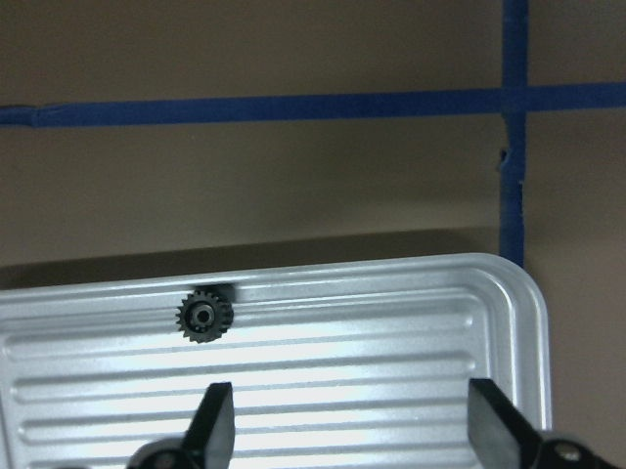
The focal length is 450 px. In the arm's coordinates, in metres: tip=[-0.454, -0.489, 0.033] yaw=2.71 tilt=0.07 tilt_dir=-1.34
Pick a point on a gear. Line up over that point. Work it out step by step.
Gear: at (205, 317)
Spot straight below the gripper: (346, 364)
Gap right in the image ≈ -0.058 m
Gap up in the image ≈ 0.023 m
Image right, in the arm's axes = (cos(yaw), sin(yaw)) = (cos(2.71), sin(2.71)) = (-0.908, 0.418)
Image up, in the arm's axes = (-sin(yaw), cos(yaw)) = (-0.418, -0.908)
Move = gap right · image right + gap up · image up = -0.058 · (-0.908, 0.418) + 0.023 · (-0.418, -0.908) = (0.043, -0.045) m
Target = tip + move = (-0.454, -0.489) + (0.043, -0.045) = (-0.411, -0.534) m
Length of the move = √(0.043² + (-0.045)²) = 0.062 m
Already lined up (within 0.02 m)? 0.062 ≥ 0.02, so no
